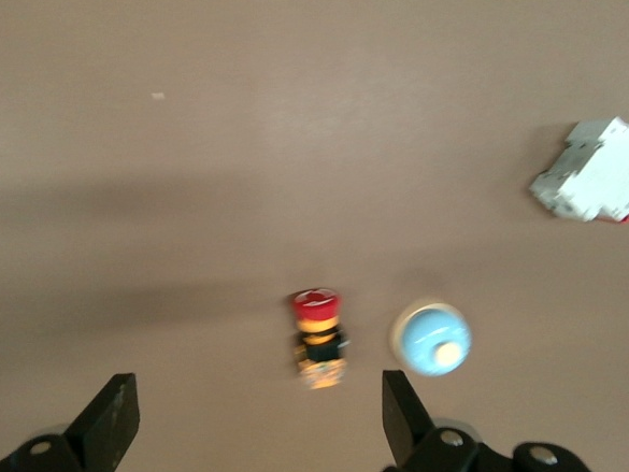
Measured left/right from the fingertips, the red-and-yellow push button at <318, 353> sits 3.8 cm right.
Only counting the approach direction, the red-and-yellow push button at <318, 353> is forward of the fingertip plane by 17.2 cm.
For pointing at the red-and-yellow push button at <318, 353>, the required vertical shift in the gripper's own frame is down.
